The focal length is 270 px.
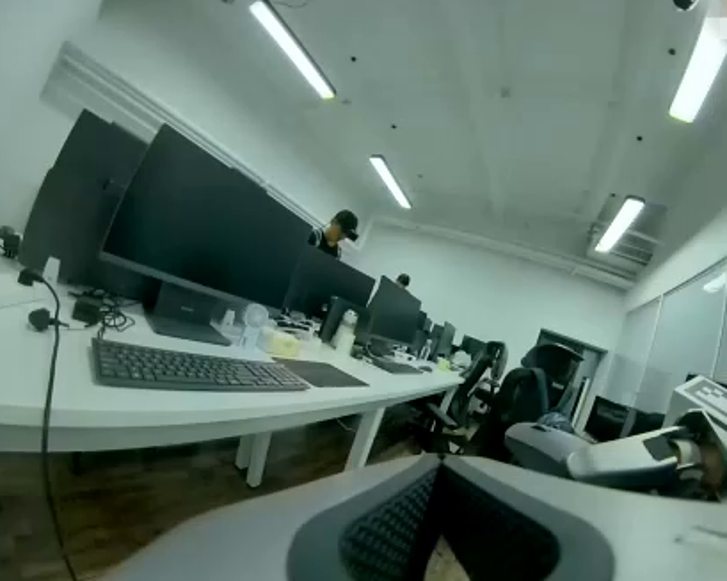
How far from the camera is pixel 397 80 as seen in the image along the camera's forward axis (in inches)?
105.70

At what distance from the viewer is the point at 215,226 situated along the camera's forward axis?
26.97 inches

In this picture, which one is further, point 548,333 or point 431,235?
point 431,235

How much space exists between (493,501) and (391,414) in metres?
2.95

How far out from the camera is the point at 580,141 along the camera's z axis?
85.63 inches

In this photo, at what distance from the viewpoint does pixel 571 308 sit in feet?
11.13

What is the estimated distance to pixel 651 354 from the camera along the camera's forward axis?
1.73 meters

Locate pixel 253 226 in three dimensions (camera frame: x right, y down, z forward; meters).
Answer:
(-0.313, -0.181, 0.769)

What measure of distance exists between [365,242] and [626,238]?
15.170 ft

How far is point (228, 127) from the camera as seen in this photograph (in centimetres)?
305.6

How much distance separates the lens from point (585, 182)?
2627 millimetres

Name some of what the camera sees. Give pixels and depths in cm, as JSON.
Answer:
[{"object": "keyboard", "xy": [198, 370], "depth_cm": 44.3}]

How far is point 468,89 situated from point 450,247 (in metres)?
2.70

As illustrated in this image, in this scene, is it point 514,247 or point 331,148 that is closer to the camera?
point 514,247

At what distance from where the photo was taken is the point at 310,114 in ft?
12.25

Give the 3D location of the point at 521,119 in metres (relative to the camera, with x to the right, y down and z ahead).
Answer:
(1.607, -1.962, 2.392)

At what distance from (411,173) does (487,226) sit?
163.5 centimetres

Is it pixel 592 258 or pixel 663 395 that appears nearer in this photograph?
pixel 663 395
